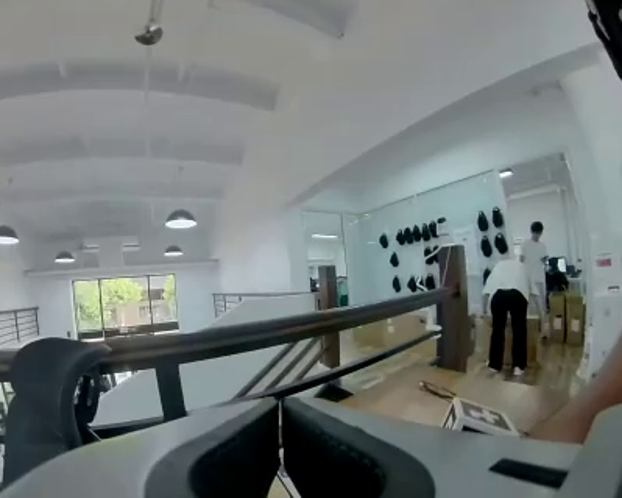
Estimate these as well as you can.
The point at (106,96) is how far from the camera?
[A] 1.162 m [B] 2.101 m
B
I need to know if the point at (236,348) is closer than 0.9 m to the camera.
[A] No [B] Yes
B
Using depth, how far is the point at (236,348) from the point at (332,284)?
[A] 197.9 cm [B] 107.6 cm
A
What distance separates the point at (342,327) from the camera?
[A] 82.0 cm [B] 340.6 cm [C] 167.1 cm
A
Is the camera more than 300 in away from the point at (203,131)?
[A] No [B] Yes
A
